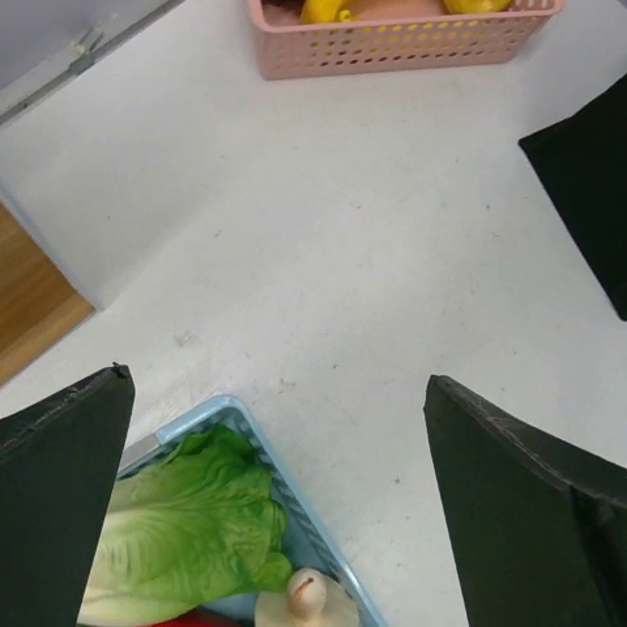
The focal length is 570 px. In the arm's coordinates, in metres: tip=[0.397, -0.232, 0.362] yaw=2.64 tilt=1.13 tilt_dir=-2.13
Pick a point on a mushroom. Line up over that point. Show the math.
Mushroom: at (319, 600)
Where the gripper would land: (237, 436)
Error right in the image: about 0.059 m
Error up in the image: about -0.114 m
Image right, in the arm's axes = (cos(yaw), sin(yaw)) = (cos(2.64), sin(2.64)) = (-0.877, 0.481)
Image up, in the arm's axes = (-sin(yaw), cos(yaw)) = (-0.481, -0.877)
Move = error right * image right + error up * image up = 0.059 * (-0.877, 0.481) + (-0.114) * (-0.481, -0.877) = (0.003, 0.128) m
New position = tip + move = (0.397, -0.232) + (0.003, 0.128) = (0.400, -0.104) m
Length of the move = sqrt(0.003^2 + 0.128^2) = 0.128 m
Lined up already (within 0.02 m)? 0.128 >= 0.02, so no
